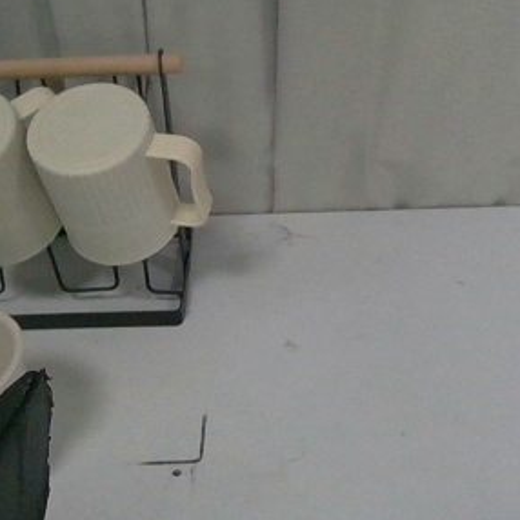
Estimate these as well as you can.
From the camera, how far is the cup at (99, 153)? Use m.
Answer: 0.424 m
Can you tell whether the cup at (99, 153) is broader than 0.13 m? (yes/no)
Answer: No
